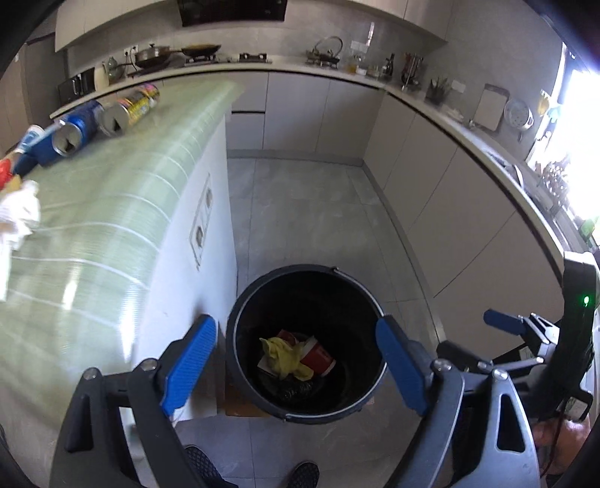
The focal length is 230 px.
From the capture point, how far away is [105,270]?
106 mm

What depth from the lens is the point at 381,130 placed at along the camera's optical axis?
4.608ft

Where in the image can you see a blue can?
[74, 131]

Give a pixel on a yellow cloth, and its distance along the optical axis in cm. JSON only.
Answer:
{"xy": [282, 355], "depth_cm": 41.2}

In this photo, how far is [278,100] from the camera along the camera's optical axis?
133.2cm

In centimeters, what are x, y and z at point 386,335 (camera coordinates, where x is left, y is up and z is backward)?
(-4.4, -3.7, -9.8)

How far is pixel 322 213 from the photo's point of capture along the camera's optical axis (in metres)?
1.412

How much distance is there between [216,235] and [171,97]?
34.1 cm

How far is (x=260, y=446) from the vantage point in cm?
64.1

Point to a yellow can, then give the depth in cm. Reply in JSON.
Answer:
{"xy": [129, 109], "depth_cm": 20.0}

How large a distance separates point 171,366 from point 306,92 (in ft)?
5.562

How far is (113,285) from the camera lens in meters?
0.104

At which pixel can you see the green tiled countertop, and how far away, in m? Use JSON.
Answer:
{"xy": [112, 211], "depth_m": 0.132}

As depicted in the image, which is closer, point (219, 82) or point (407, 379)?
point (407, 379)

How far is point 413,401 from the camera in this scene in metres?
0.063

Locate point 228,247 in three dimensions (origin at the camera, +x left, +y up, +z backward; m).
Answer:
(0.217, 0.028, -0.738)

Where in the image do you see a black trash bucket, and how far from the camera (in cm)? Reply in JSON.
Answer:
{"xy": [240, 330], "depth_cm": 30.5}

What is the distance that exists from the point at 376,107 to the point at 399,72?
2.155ft

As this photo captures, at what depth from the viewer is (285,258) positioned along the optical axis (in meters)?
1.169

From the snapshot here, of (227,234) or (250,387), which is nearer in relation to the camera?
(250,387)

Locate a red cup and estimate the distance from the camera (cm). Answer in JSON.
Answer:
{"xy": [318, 358], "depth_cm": 45.1}

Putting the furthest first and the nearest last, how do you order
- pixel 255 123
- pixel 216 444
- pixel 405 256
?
pixel 255 123 → pixel 405 256 → pixel 216 444

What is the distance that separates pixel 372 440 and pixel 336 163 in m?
1.915
